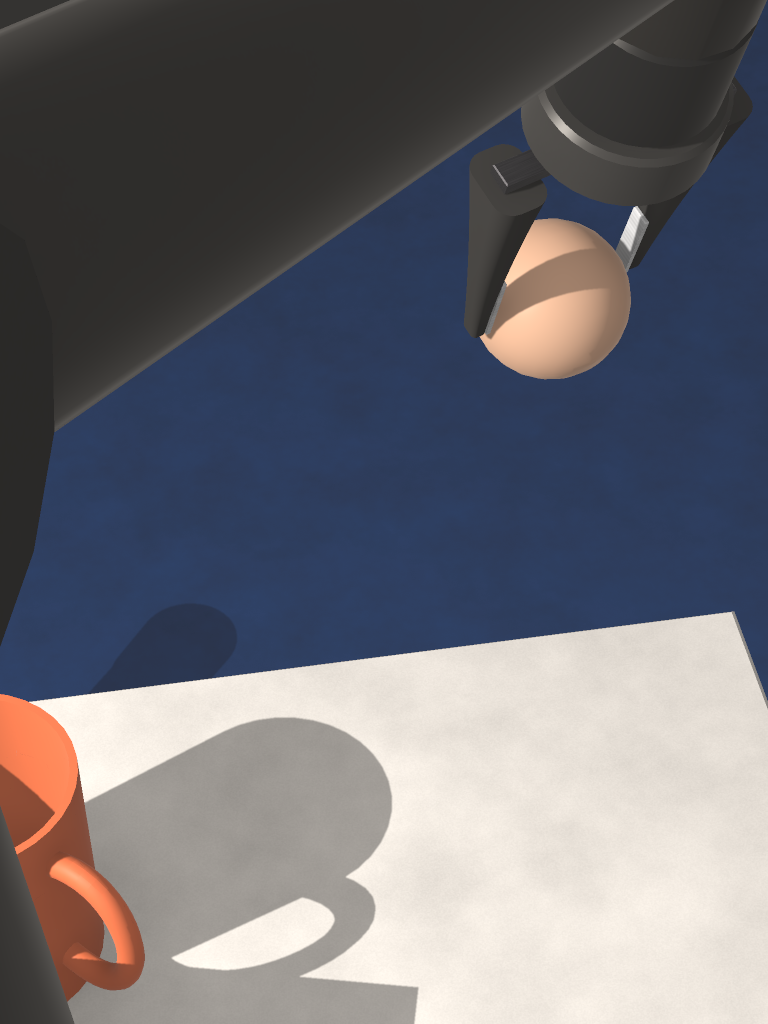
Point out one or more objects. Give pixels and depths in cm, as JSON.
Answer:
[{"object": "mug", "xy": [61, 852], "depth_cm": 80.0}]

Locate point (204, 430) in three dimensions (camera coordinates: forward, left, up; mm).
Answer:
(2196, 175, 80)

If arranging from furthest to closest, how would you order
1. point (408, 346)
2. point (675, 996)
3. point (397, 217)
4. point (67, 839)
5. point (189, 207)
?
point (397, 217) → point (408, 346) → point (675, 996) → point (67, 839) → point (189, 207)

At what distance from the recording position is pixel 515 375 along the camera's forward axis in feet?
7.384

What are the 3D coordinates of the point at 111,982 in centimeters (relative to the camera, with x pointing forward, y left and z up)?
(82.3, 10.0, -17.2)

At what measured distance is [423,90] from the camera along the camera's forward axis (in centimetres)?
44.3

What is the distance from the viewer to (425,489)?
7.008 ft

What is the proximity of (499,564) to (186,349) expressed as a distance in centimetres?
43.1

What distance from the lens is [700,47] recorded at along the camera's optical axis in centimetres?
73.9

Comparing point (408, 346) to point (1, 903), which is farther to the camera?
point (408, 346)

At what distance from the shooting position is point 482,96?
474mm

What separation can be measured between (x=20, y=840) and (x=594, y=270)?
0.324 m

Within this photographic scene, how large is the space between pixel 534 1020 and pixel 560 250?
30.4cm

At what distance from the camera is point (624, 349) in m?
2.277

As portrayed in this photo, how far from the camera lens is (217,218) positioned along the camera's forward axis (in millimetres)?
375

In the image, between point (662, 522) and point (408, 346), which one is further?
point (408, 346)

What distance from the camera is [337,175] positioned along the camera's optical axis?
16.26 inches

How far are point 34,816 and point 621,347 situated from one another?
1480 millimetres
